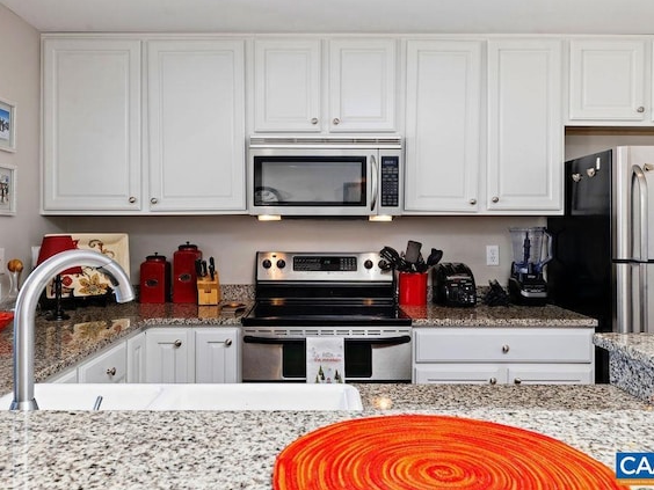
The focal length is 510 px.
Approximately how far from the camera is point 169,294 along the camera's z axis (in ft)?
9.77

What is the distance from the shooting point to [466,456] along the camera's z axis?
551 mm

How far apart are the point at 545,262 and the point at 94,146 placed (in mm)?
2578

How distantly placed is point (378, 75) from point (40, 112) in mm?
1822

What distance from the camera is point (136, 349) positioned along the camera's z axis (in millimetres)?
2292

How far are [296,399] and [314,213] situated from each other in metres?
1.73

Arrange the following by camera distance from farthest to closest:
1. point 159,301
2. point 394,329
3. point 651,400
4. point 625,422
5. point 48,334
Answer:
point 159,301 → point 394,329 → point 48,334 → point 651,400 → point 625,422

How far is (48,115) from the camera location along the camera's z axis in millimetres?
2708

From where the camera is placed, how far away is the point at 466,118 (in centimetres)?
274

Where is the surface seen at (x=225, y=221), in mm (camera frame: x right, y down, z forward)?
(-615, -141, 3069)

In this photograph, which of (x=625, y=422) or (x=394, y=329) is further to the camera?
(x=394, y=329)

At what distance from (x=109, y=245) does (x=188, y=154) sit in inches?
26.4

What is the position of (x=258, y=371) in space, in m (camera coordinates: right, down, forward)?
(-0.33, 0.60, 2.42)

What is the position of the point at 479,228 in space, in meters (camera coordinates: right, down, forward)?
(0.93, -0.10, 3.08)

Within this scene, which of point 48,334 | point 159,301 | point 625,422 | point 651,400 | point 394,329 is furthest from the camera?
point 159,301

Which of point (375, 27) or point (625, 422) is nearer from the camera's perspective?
point (625, 422)

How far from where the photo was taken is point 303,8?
7.95 feet

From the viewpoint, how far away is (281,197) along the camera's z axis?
2690mm

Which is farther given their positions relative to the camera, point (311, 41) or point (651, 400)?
point (311, 41)

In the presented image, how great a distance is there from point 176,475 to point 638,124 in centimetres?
305

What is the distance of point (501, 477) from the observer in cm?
51

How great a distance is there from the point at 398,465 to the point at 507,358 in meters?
2.12

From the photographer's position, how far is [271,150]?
8.76 feet
